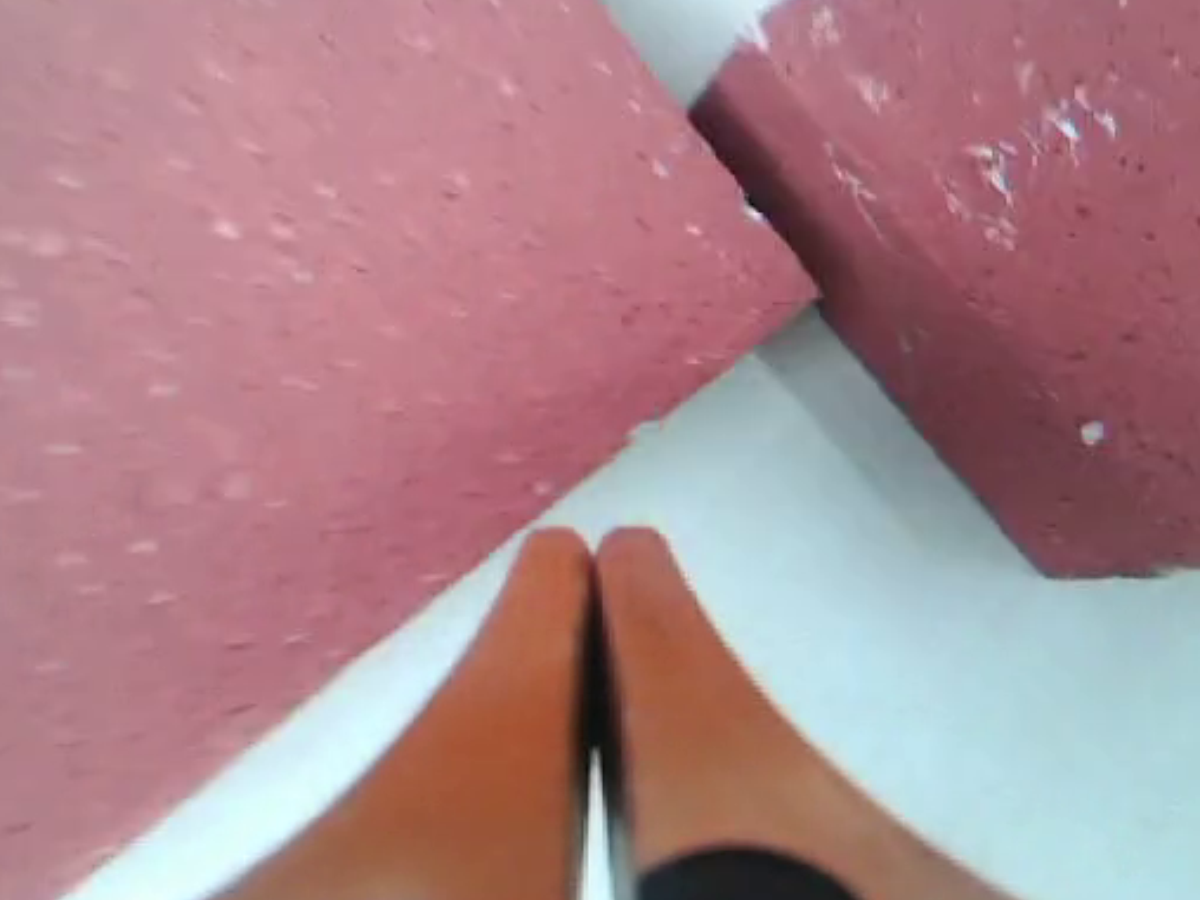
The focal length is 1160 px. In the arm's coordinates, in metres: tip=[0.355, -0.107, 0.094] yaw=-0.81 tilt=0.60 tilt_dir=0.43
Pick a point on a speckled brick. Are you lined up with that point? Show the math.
Speckled brick: pixel (1042, 128)
Going straight down, the gripper lands at: (464, 587)
Error right in the image ≈ 0.093 m
Error up in the image ≈ 0.080 m
Image right, in the arm's axes = (cos(yaw), sin(yaw)) = (cos(-0.81), sin(-0.81)) = (0.689, -0.724)
Image up, in the arm's axes = (-sin(yaw), cos(yaw)) = (0.724, 0.689)
Move = error right · image right + error up · image up = 0.093 · (0.689, -0.724) + 0.080 · (0.724, 0.689) = (0.122, -0.012) m
New position = tip + move = (0.355, -0.107) + (0.122, -0.012) = (0.477, -0.119) m
Distance to move = √(0.122² + (-0.012)²) = 0.123 m
Lined up (within 0.02 m)? 0.123 ≥ 0.02, so no
